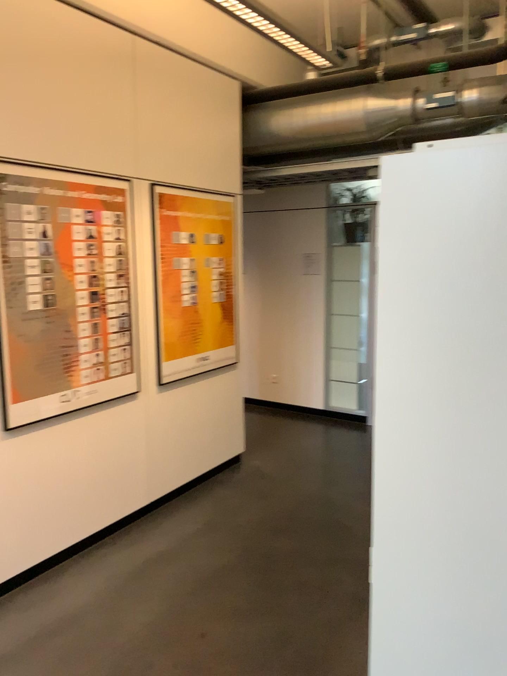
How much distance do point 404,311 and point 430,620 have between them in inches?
27.1

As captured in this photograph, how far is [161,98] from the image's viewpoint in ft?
11.6

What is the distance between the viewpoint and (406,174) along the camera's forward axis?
1170 mm

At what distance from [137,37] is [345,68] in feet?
5.21

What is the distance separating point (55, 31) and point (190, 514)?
2889 mm

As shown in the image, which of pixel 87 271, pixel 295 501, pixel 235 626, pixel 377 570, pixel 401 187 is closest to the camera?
pixel 401 187

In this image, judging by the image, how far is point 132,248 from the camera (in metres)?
3.39

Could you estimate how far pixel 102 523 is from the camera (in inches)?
132

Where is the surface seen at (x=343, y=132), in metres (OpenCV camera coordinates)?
(0.68, -1.48, 4.21)

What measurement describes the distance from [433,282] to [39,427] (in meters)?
2.40

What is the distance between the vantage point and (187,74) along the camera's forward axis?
3.77 m

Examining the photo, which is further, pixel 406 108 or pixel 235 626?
pixel 406 108

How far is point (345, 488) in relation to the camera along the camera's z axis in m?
4.06

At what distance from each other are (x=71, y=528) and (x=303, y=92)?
3.44m

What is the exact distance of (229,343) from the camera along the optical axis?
14.5ft

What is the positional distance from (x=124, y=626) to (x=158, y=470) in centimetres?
126

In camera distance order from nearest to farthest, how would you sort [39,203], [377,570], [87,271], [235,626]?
[377,570] → [235,626] → [39,203] → [87,271]

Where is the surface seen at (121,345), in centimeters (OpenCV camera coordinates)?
(-79, 9, 341)

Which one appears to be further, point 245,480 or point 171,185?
point 245,480

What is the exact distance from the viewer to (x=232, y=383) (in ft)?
14.7

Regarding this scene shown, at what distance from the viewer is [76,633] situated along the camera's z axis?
252cm

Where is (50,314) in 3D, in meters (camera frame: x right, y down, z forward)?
(-1.05, -0.08, 2.92)

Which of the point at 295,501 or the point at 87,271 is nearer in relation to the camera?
the point at 87,271
